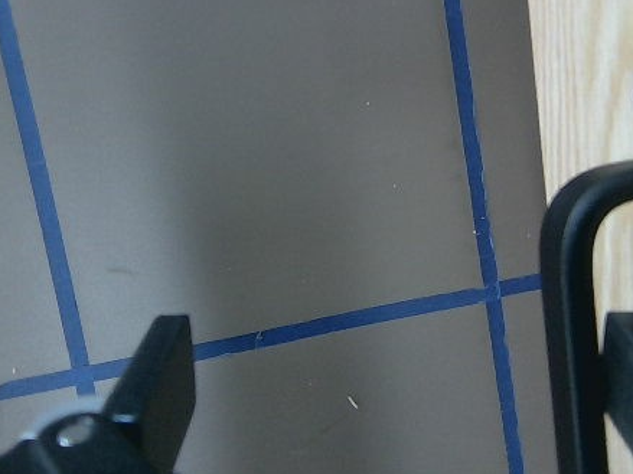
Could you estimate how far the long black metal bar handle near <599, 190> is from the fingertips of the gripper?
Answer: about 57 mm
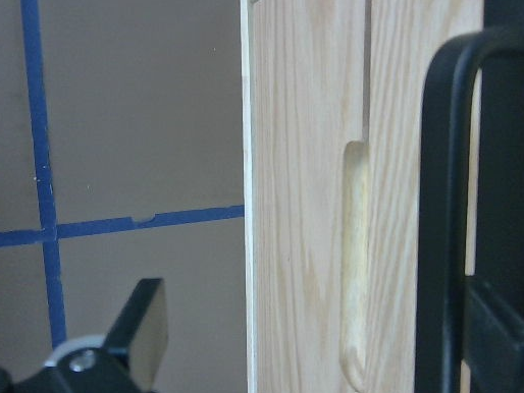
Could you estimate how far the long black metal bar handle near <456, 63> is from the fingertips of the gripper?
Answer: about 85 mm
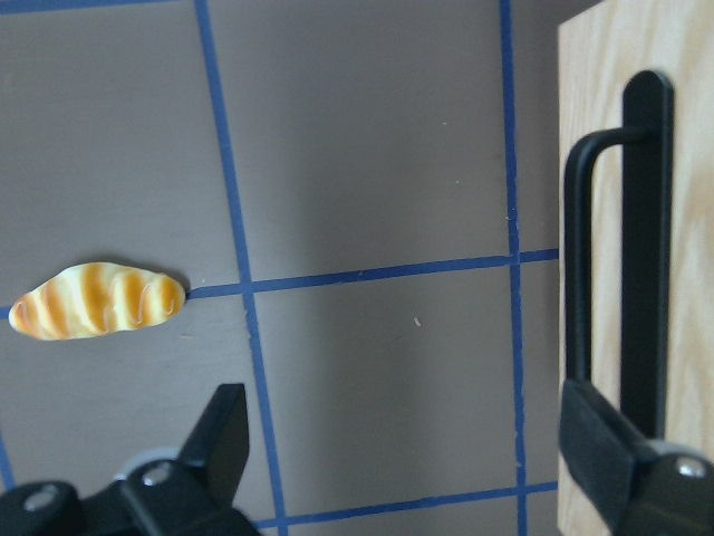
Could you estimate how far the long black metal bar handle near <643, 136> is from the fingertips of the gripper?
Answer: about 190 mm
